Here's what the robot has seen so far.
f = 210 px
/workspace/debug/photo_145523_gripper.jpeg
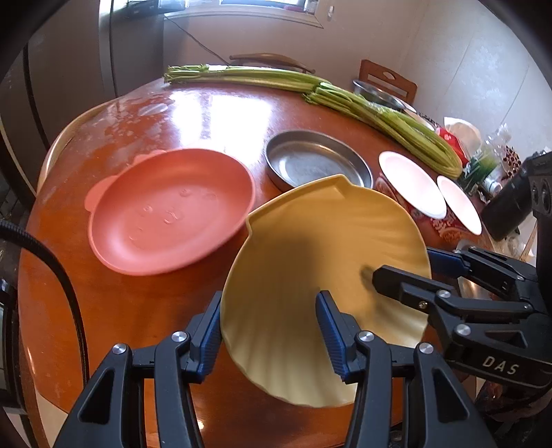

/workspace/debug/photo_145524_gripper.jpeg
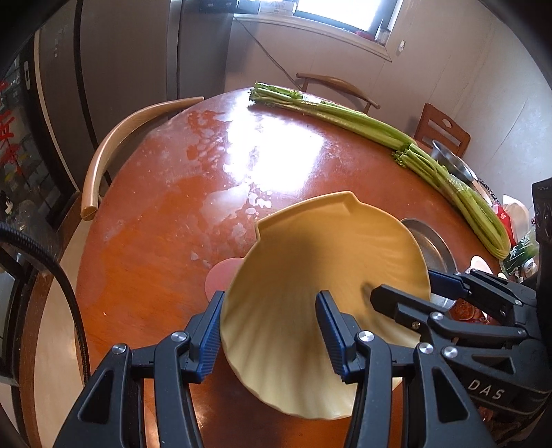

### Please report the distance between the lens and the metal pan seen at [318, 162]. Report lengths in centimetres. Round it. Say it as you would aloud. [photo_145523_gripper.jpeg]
twenty-seven centimetres

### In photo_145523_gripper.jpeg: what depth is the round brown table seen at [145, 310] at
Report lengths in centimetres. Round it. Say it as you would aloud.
fourteen centimetres

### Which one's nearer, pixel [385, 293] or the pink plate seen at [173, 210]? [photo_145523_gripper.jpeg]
pixel [385, 293]

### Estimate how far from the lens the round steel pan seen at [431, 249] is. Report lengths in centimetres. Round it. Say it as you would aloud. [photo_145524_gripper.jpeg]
twenty-six centimetres

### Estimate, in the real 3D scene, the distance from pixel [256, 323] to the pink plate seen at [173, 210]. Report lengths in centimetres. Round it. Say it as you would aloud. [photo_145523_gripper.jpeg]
thirteen centimetres

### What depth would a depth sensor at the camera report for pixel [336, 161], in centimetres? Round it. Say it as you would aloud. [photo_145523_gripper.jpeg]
twenty-seven centimetres

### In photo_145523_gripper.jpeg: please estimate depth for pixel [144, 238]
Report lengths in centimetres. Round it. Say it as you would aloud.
sixteen centimetres

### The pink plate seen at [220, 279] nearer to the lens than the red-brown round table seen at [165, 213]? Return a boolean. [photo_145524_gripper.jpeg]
true

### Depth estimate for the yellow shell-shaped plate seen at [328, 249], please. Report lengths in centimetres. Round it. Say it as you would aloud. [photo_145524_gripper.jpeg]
fourteen centimetres

